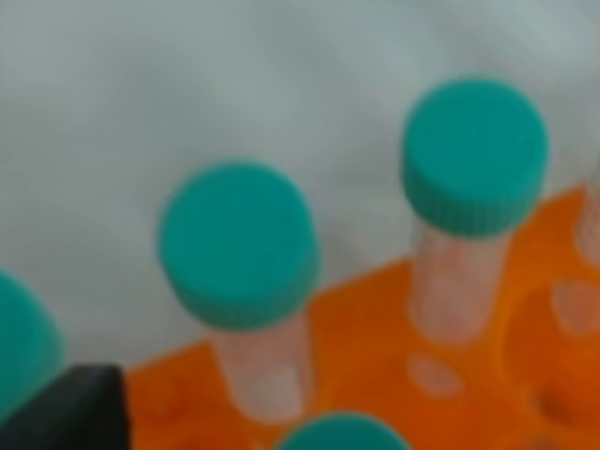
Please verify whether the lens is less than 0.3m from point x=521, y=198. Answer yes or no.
Yes

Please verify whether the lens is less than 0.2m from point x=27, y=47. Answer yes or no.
No

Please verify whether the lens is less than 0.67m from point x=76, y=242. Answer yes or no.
Yes

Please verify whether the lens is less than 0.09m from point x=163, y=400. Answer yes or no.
No

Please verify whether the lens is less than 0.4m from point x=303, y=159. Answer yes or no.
Yes

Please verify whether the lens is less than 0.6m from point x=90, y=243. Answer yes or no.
Yes

